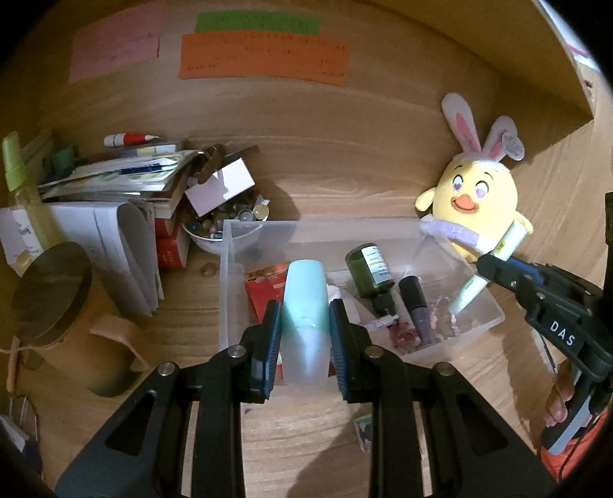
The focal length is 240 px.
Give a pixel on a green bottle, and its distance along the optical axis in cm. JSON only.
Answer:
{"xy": [369, 269], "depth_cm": 23.7}

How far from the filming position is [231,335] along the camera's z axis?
0.144 metres

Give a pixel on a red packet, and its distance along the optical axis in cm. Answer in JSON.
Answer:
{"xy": [264, 284], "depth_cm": 22.5}

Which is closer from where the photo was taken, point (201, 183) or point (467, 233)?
point (201, 183)

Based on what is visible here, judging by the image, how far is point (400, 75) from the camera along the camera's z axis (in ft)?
0.815

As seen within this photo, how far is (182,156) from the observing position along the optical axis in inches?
7.44

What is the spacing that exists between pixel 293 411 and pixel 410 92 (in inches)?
16.37

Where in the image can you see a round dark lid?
(49,294)

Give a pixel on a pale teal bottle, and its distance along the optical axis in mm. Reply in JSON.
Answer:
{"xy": [304, 303], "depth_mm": 118}

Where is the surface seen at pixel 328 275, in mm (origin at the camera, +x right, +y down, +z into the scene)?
(27, 35, 288)

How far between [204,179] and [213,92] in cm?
12.1

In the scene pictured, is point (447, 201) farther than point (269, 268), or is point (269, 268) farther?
point (447, 201)

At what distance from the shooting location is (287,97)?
250mm

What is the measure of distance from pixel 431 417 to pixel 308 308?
7.8 centimetres

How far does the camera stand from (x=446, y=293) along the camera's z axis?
254mm

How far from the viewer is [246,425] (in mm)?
147

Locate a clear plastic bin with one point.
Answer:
(229, 275)

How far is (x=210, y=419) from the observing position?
46 mm

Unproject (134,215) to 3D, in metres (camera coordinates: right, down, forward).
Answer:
(-0.147, -0.027, 0.161)

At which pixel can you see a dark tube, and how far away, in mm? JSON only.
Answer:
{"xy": [416, 306], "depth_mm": 234}

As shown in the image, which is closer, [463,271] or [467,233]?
[463,271]

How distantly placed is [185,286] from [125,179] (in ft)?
0.459

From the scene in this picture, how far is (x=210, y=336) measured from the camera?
20.5cm
